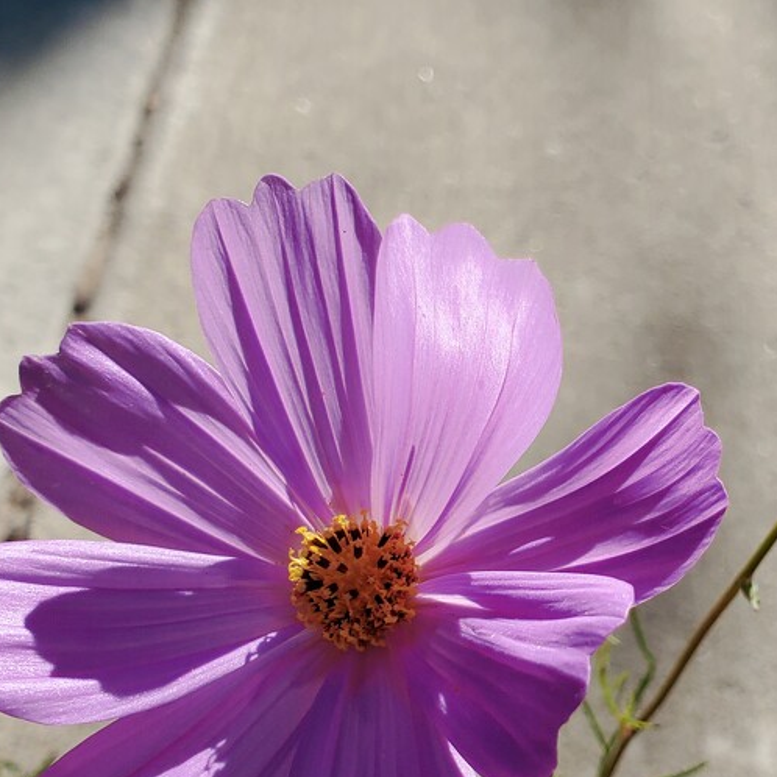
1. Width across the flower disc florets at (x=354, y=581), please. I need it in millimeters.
about 13 millimeters
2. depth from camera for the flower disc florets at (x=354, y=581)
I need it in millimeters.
about 203 millimeters
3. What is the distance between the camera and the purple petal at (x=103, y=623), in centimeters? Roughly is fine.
about 19 centimeters
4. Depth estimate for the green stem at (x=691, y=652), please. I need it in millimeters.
about 207 millimeters
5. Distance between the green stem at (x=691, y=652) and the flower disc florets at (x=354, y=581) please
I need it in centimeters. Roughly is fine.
about 3 centimeters
